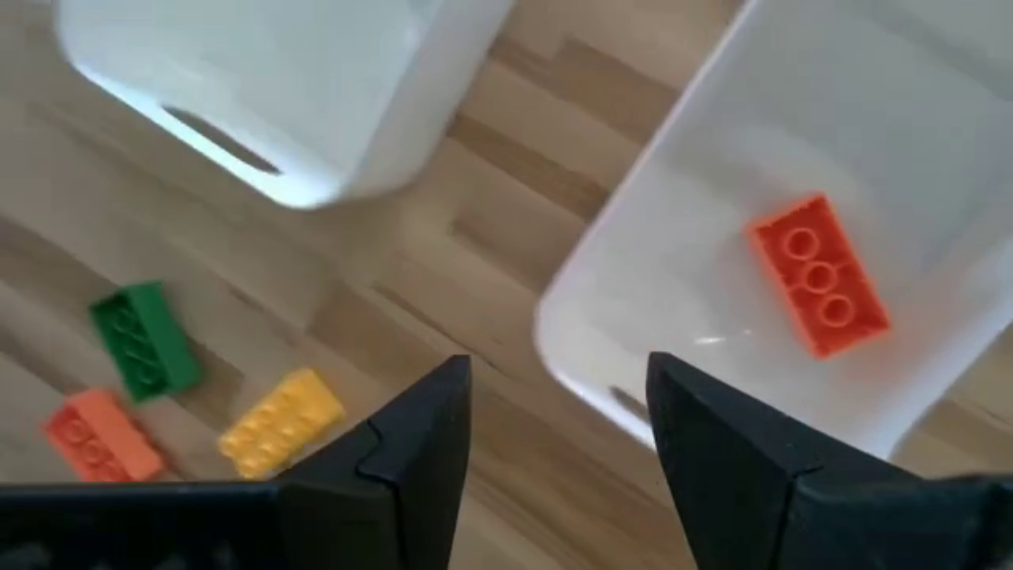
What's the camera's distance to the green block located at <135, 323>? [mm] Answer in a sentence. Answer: From where the picture was taken, the green block located at <135, 323> is about 287 millimetres away.
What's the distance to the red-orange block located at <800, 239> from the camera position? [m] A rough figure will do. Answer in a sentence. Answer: Measured from the camera, the red-orange block located at <800, 239> is 0.22 metres away.
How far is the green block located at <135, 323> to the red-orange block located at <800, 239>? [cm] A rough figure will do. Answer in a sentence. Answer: Going straight from the green block located at <135, 323> to the red-orange block located at <800, 239> covers 35 centimetres.
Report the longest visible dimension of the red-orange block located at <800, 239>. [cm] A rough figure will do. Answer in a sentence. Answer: The length of the red-orange block located at <800, 239> is about 6 centimetres.
